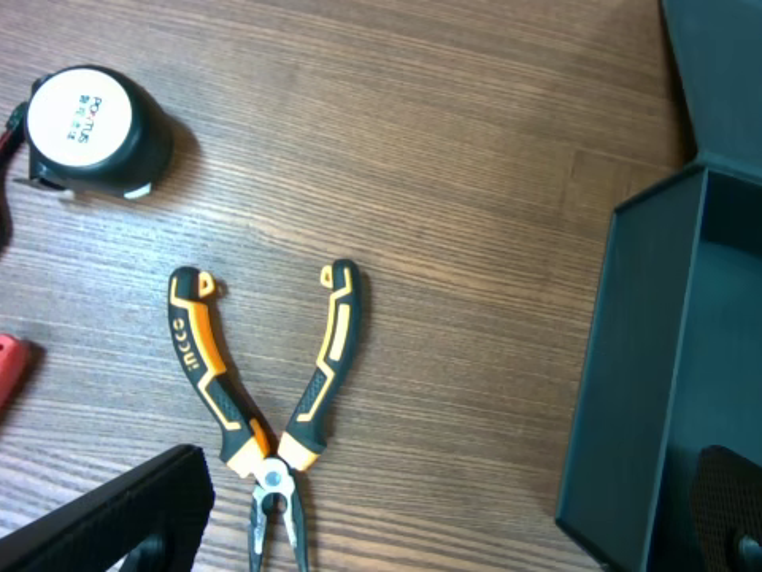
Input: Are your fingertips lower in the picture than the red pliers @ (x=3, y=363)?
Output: yes
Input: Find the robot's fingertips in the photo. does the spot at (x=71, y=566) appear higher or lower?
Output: lower
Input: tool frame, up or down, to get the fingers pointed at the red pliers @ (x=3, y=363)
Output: down
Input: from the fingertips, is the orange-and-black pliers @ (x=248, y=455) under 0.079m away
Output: no
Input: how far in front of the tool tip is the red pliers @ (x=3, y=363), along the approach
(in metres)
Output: ~0.119m
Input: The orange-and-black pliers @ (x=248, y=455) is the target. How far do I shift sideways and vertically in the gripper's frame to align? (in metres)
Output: 0.095m to the left and 0.102m down
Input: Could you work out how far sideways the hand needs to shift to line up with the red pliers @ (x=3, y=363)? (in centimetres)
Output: 20.2cm to the left
